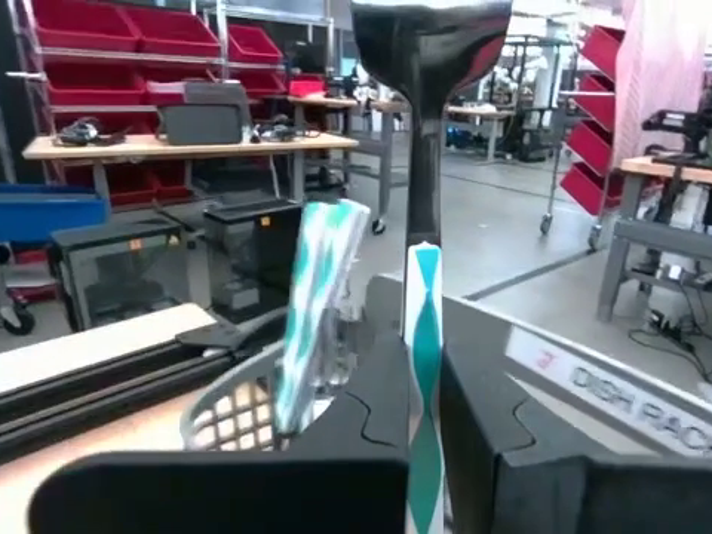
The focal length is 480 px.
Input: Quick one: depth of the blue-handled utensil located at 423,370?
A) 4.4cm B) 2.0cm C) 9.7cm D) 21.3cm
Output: C) 9.7cm
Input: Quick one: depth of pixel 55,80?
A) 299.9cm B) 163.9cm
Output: A) 299.9cm
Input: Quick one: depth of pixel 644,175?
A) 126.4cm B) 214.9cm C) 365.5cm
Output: B) 214.9cm
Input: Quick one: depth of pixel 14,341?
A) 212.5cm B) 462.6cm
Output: A) 212.5cm
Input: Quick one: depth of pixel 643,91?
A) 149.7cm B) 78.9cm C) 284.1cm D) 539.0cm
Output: C) 284.1cm
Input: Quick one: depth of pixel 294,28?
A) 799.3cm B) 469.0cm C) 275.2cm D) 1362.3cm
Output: B) 469.0cm
